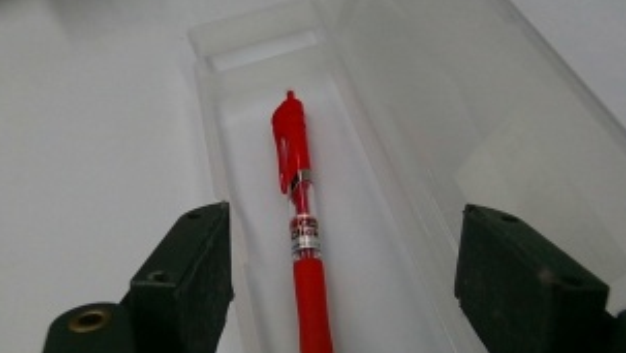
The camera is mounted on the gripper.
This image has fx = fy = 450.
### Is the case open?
Yes, the case is open.

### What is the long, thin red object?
A pen

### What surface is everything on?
It is on a plain white or light grey surface.

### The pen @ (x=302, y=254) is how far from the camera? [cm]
17.2 cm.

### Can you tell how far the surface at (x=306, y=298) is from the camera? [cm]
16.2 cm.

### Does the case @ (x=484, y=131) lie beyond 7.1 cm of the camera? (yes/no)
Yes.

